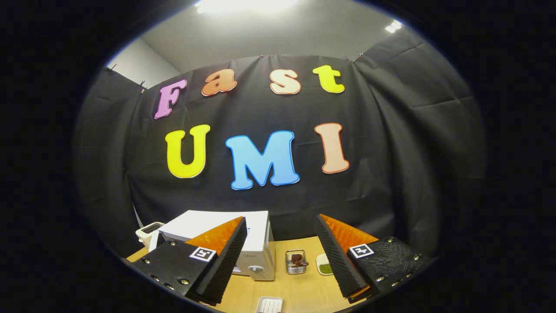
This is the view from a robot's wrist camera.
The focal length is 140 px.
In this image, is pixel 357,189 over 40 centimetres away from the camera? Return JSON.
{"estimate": true}
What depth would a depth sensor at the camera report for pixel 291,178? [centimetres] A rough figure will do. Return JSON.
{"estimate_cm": 68}
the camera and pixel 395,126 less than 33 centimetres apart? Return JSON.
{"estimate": false}
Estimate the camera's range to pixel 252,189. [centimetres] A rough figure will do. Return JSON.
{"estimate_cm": 66}
